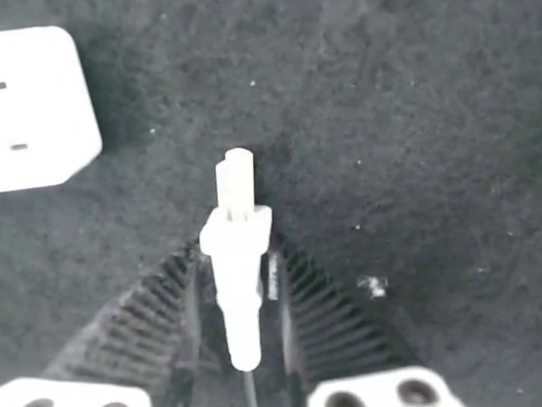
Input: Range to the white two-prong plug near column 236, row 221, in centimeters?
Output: 10.9
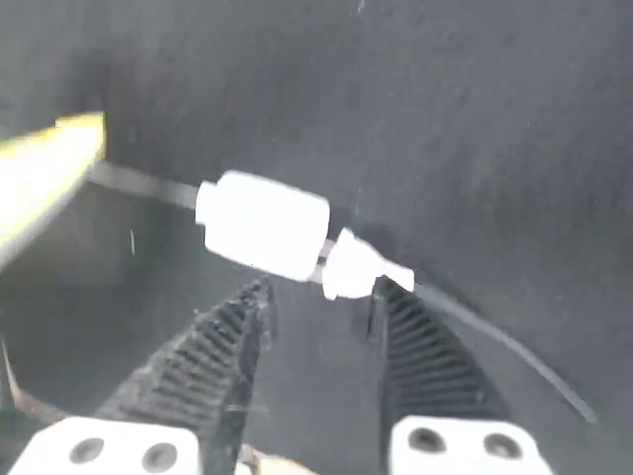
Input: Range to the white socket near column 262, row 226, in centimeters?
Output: 18.7
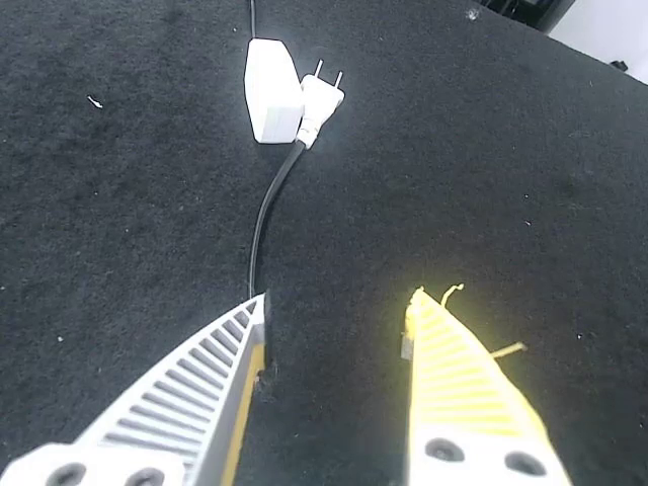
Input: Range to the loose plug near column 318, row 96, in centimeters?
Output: 25.0
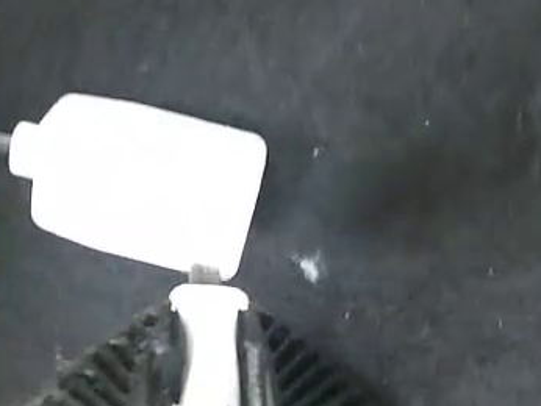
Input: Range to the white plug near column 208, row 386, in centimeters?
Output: 12.3
